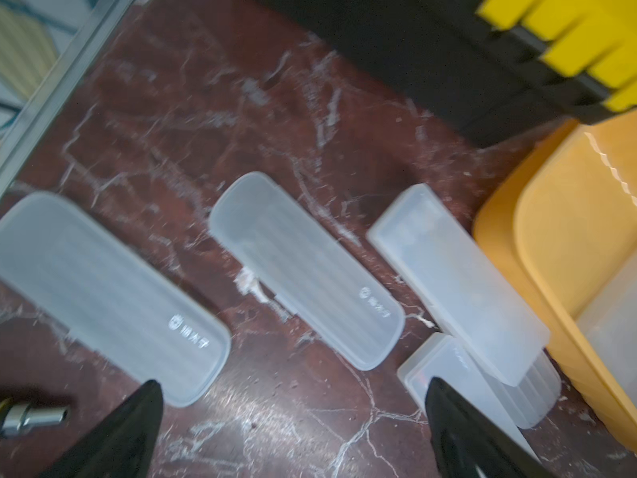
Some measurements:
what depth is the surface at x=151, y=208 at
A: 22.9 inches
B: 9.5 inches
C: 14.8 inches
B
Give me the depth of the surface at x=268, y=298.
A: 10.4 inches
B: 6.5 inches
A
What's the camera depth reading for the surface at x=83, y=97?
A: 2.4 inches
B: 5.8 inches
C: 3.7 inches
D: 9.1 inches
D
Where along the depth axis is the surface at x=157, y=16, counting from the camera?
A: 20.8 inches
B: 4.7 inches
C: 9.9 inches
C
